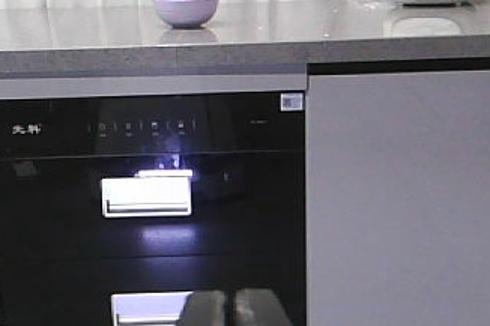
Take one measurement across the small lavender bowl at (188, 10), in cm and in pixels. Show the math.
True size ~ 11.1 cm
Opposite edges: (157, 10), (215, 10)
Size in the image = 215 - 157 = 58 px
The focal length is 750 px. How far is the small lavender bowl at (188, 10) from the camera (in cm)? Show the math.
Depth = focal length * true size / size in the image = 750 * 11.1 / 58 = 143.5 cm
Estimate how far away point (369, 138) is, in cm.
131.9
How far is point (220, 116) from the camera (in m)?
1.317
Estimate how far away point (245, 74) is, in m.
1.289
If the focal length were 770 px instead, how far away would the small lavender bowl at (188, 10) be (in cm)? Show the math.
Depth = focal length * true size / size in the image = 770 * 11.1 / 58 = 147.4 cm
